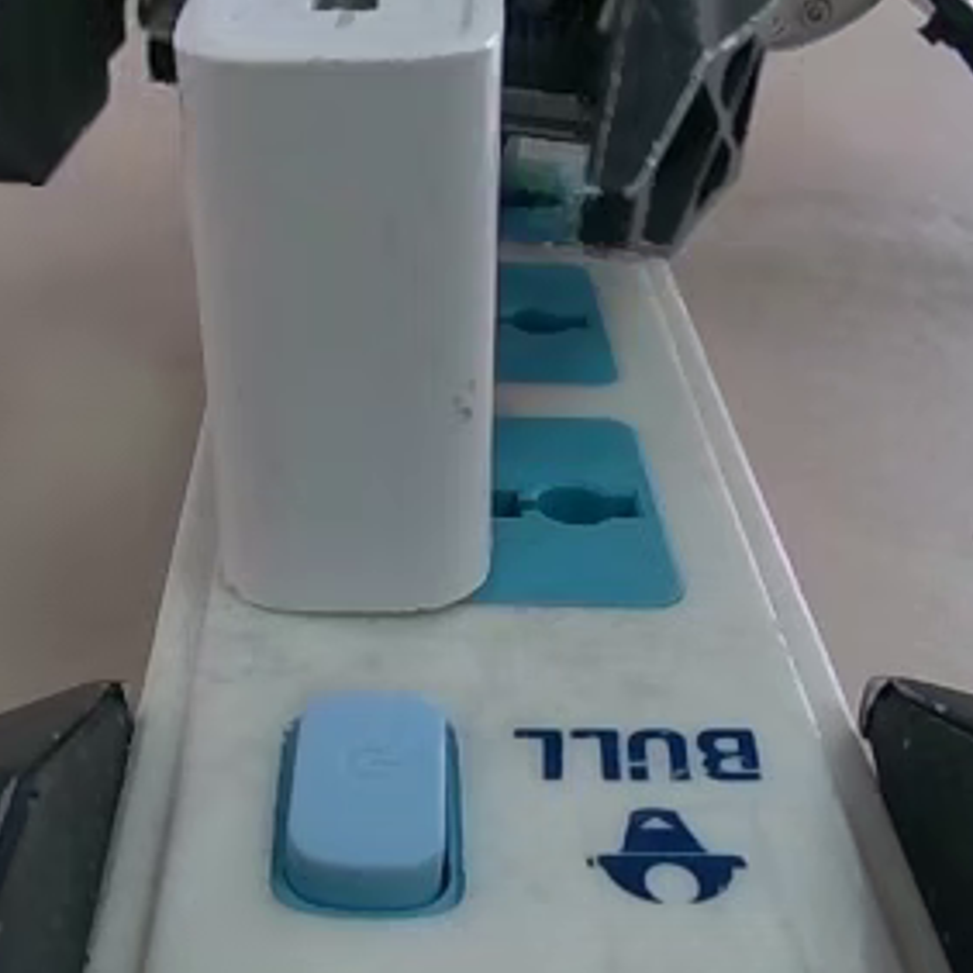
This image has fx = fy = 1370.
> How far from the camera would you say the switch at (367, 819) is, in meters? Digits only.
0.09
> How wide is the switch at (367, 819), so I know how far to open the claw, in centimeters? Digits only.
1
